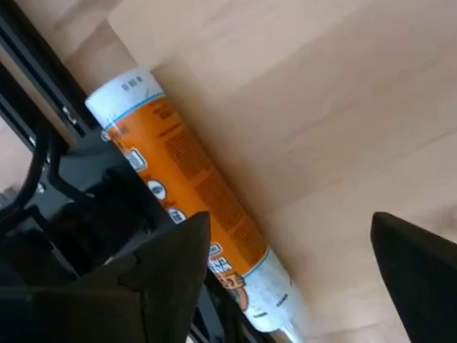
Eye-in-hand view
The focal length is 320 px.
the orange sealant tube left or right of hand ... left
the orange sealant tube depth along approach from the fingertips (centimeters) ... 11
